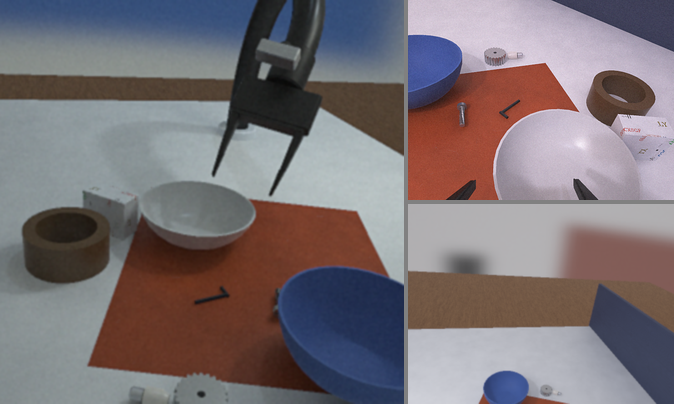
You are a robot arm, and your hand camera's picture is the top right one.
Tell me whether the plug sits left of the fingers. yes
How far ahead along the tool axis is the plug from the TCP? 275 mm
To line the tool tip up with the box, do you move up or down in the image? up
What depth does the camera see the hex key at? 326 mm
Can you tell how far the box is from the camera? 240 mm
